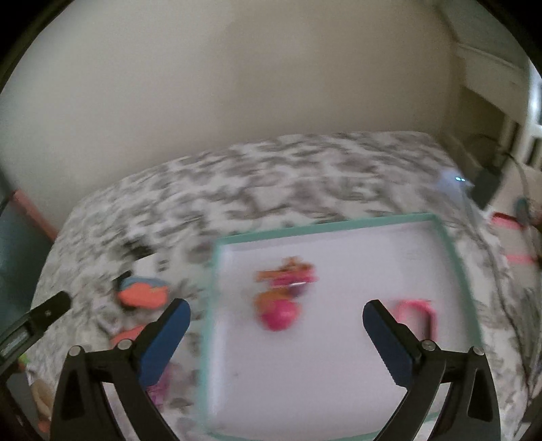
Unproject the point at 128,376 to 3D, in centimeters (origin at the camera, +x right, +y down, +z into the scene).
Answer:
(-5.0, 4.7, 4.6)

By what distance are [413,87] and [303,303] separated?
1.756 ft

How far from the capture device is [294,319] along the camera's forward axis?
0.187 metres

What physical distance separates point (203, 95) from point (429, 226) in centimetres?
52.0

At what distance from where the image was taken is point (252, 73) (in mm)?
348

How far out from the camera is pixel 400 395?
13.4 centimetres

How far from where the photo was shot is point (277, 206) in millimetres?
304

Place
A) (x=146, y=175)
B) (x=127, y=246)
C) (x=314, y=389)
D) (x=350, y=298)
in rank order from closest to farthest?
(x=314, y=389), (x=350, y=298), (x=127, y=246), (x=146, y=175)

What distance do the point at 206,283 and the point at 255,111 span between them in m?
0.393

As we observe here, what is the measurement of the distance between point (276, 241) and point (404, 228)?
0.557 feet

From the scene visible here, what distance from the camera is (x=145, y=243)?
1.062ft

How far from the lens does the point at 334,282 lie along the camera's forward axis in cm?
22.2

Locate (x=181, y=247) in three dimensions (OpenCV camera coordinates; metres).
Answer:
(-0.144, 0.012, 0.301)

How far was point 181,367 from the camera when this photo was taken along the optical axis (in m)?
0.195

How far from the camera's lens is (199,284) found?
0.846 ft

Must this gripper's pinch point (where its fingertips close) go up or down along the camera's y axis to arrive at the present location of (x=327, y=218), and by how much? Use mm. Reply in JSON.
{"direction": "up", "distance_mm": 65}

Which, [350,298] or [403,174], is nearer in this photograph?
[350,298]

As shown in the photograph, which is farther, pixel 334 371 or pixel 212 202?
pixel 212 202

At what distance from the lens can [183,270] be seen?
27.6 cm

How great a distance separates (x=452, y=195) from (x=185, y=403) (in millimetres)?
478

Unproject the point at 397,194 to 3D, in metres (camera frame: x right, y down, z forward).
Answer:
(0.188, -0.068, 0.277)

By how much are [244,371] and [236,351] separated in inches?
0.95

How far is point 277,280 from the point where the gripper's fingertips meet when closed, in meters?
0.081

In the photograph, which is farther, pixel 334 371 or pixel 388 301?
pixel 388 301

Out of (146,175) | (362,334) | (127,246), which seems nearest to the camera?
(362,334)

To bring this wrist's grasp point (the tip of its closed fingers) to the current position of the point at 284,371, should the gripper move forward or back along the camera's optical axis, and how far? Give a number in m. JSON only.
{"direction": "forward", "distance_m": 0.048}

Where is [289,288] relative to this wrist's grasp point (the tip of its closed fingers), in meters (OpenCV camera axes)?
(0.014, 0.014, 0.077)
